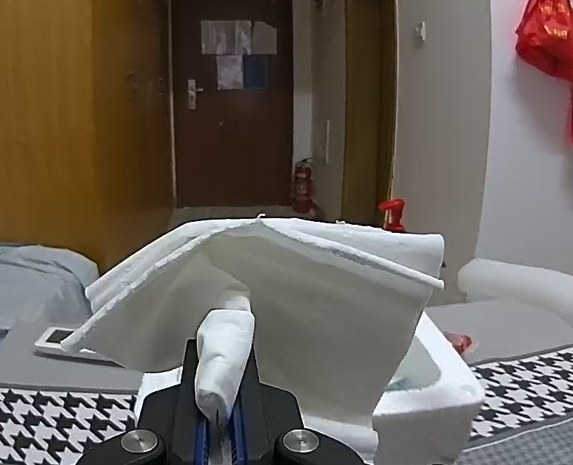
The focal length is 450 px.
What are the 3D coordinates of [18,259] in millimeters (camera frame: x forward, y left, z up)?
(1261, 844, -88)

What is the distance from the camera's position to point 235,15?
350.9cm

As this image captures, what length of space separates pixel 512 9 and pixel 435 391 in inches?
58.99

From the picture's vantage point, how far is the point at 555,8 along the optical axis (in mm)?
1187

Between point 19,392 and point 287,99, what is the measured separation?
3.642 metres

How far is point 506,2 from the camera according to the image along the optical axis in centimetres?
124.6

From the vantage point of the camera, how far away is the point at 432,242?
0.433ft

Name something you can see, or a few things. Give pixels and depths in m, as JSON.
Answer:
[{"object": "folded white cloth", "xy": [288, 304], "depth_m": 0.121}, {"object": "white foam box", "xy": [428, 415], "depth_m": 0.203}]

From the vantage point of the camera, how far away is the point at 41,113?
1.234 metres

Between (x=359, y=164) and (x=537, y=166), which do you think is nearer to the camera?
(x=537, y=166)

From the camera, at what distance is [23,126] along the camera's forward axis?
123.3cm

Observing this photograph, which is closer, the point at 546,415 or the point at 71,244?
the point at 546,415

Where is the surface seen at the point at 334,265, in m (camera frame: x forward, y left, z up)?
(0.120, -0.013, -0.009)

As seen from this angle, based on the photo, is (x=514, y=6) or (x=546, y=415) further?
(x=514, y=6)

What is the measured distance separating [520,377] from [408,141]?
5.448 feet

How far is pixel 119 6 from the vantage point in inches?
60.79

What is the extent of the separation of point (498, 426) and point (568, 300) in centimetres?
32.4

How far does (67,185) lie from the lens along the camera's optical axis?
1316 millimetres
